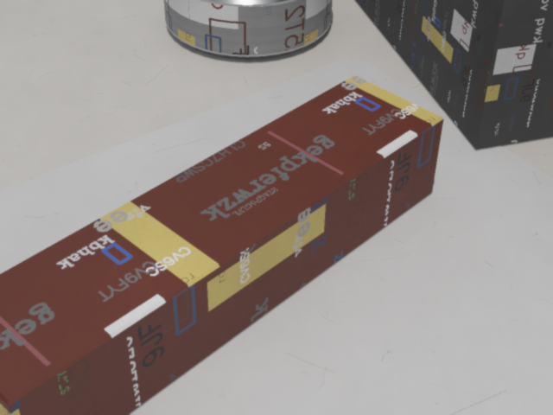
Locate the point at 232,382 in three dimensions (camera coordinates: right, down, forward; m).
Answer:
(-0.014, 0.054, 0.276)

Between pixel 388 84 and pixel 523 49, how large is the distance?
0.080m

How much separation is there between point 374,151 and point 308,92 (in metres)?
0.105

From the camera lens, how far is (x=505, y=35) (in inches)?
13.38

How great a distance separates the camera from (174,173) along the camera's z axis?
358mm

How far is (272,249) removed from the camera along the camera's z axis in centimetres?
28.2

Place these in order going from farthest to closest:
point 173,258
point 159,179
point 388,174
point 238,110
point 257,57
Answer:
point 257,57, point 238,110, point 159,179, point 388,174, point 173,258

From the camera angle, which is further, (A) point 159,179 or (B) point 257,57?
(B) point 257,57

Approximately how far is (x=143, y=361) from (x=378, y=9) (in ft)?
0.839

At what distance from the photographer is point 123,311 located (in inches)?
9.79

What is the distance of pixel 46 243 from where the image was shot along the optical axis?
0.324m

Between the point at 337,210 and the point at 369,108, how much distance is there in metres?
0.050

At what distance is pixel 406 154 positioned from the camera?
31.9 cm

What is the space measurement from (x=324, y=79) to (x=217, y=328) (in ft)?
0.565

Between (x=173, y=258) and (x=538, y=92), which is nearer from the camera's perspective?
(x=173, y=258)

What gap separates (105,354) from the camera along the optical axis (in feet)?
0.799

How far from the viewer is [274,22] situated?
41.4 cm

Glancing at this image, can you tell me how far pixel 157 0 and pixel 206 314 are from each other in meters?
0.254

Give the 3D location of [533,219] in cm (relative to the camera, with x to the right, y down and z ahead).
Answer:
(9.8, 0.4, 33.9)

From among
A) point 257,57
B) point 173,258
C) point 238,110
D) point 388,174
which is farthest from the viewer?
point 257,57

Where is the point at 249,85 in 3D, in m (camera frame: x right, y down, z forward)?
(-0.013, -0.056, 0.411)

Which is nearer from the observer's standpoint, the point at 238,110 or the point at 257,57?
the point at 238,110

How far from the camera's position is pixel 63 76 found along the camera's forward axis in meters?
0.415
